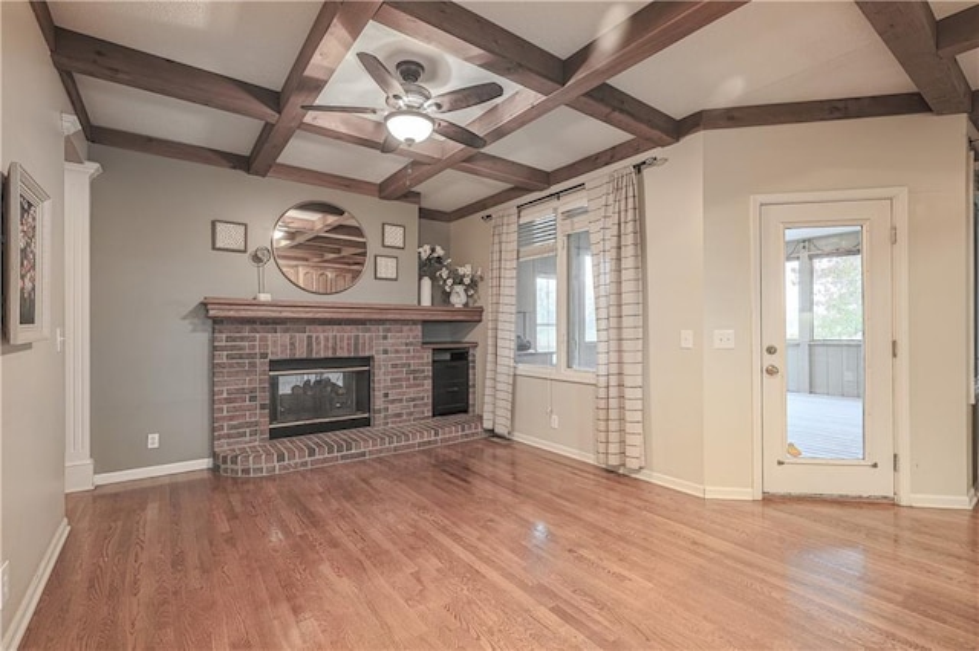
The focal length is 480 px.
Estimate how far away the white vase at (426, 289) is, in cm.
537.1
